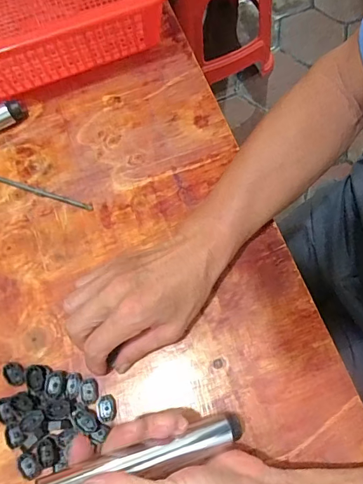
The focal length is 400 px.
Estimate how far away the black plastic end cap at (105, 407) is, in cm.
35.1
